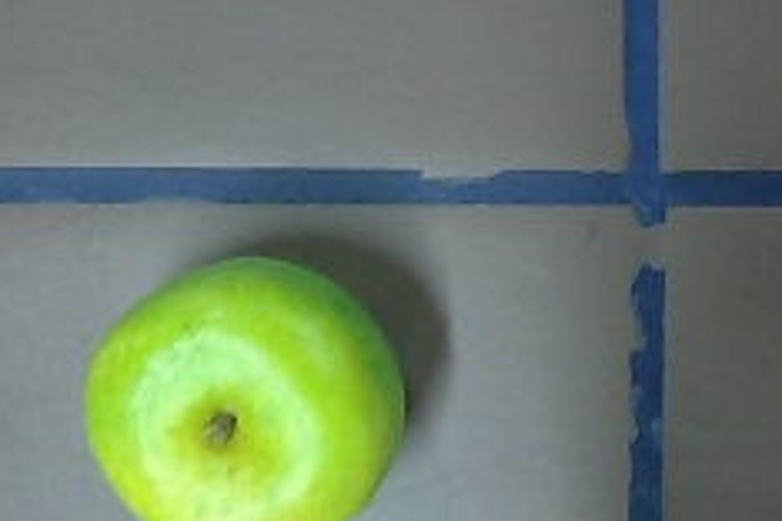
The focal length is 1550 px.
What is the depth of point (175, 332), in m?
0.388
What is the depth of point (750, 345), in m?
0.446
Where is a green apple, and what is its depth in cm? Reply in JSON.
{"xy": [248, 399], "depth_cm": 38.8}
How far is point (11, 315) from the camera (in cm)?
44.4
